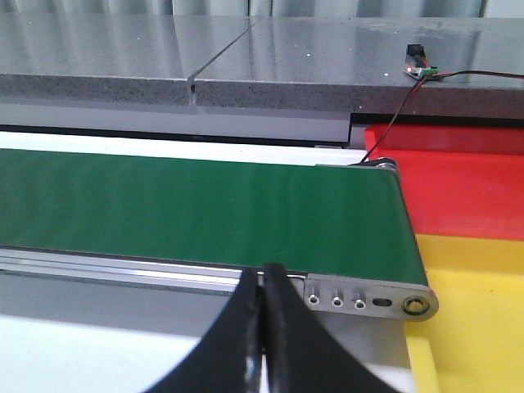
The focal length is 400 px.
Which direction along the image's vertical axis must the gripper shift to point at the yellow tray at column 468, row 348?
down
